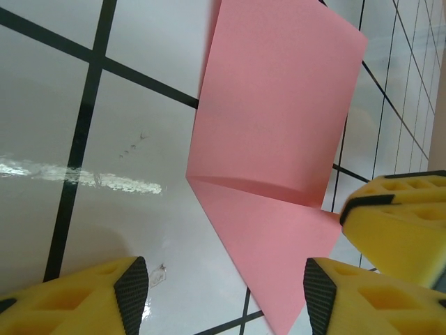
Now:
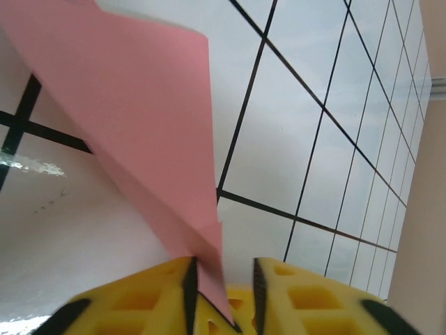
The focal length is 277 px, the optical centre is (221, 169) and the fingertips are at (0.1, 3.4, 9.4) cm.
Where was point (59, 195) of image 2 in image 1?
[139, 138]
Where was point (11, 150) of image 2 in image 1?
[92, 90]
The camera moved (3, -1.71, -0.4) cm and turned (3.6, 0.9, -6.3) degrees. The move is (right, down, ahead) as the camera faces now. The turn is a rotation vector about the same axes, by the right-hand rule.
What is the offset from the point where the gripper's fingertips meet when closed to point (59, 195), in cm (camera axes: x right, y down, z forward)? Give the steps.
Same point in image 1: (139, 138)
Lens distortion: small
Corrected for the turn = (139, 138) rotated by (-3.6, -0.9, 6.3) degrees = (138, 146)
Shift in x = 138 - 59 = 79 px
Pixels from centre = 138 - 221 = -83 px
Depth = (focal length * move right - pixels from centre * move ahead) / shift = (277 * 3 - (-83) * (-0.4)) / 79 = (831 - 33.2) / 79 = 797.8 / 79 = 10.1 cm
Right of the camera = (x - centre x) * depth / focal length = (59 - 221) * 10.1 / 277 = -5.9 cm
Down from the camera = (y - centre y) * depth / focal length = (195 - 169) * 10.1 / 277 = 0.9 cm
From the fingertips = (right, down, depth) - fingertips = (-5.9, 0.9, 10.1) - (0.1, 3.4, 9.4) = (-6.0, -2.5, 0.7) cm
Would the fingertips close on that exact spot? no
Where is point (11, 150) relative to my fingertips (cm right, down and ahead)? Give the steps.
Same point in image 1: (92, 90)
Lens distortion: small
Corrected for the turn = (92, 90) rotated by (-3.6, -0.9, 6.3) degrees = (97, 94)
Shift in x = 97 - 11 = 86 px
Pixels from centre = 97 - 221 = -124 px
Depth = (focal length * move right - pixels from centre * move ahead) / shift = (277 * 3 - (-124) * (-0.4)) / 86 = (831 - 49.6) / 86 = 781.4 / 86 = 9.1 cm
Right of the camera = (x - centre x) * depth / focal length = (11 - 221) * 9.1 / 277 = -6.9 cm
Down from the camera = (y - centre y) * depth / focal length = (150 - 169) * 9.1 / 277 = -0.6 cm
From the fingertips = (right, down, depth) - fingertips = (-6.9, -0.6, 9.1) - (0.1, 3.4, 9.4) = (-7.0, -4.0, -0.3) cm
Would the fingertips close on that exact spot? no
